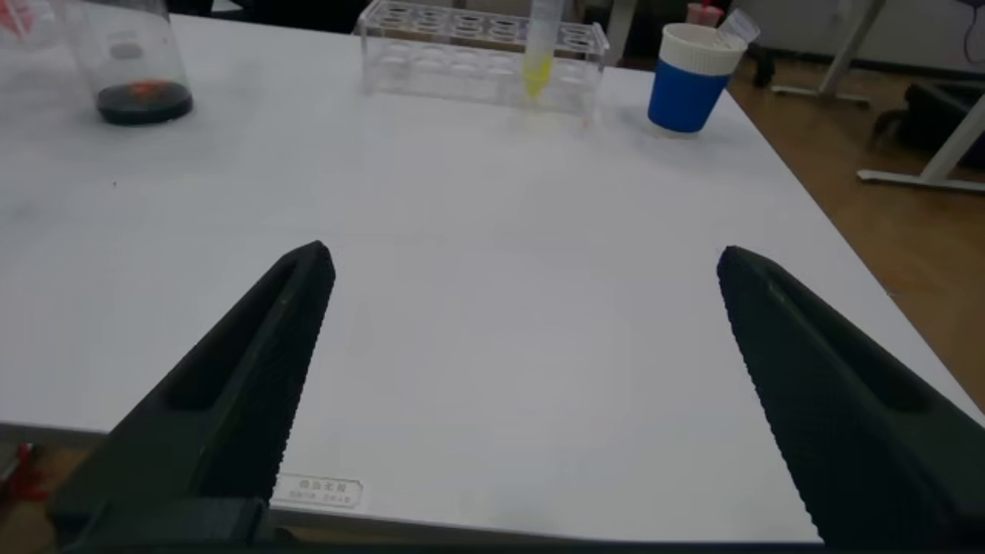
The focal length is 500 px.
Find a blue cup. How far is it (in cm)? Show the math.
Location: (699, 53)
Edges: (656, 72), (724, 86)
Span in the image = √((724 - 656)² + (86 - 72)²) = 69 px
Actual span ≈ 6.4 cm
Depth = focal length × actual span / span in the image = 500 × 6.4 / 69 = 46.4 cm
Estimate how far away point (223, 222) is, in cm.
34.3
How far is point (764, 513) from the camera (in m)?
0.232
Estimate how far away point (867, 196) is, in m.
1.962
